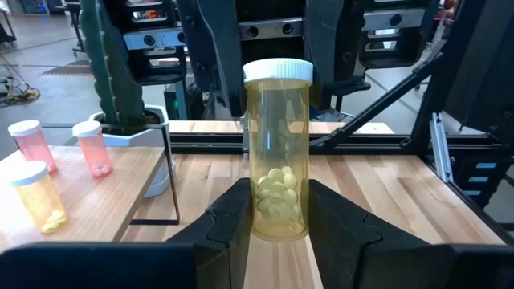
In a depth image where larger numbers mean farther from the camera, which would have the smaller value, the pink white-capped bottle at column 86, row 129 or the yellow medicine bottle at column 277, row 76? the yellow medicine bottle
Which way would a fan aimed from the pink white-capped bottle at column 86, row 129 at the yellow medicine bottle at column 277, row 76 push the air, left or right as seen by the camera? right
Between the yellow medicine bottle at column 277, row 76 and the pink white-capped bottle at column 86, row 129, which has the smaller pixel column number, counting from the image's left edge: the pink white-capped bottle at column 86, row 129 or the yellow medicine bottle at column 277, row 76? the pink white-capped bottle
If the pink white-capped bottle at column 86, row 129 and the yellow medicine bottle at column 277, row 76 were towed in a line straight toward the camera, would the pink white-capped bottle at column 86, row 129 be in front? no
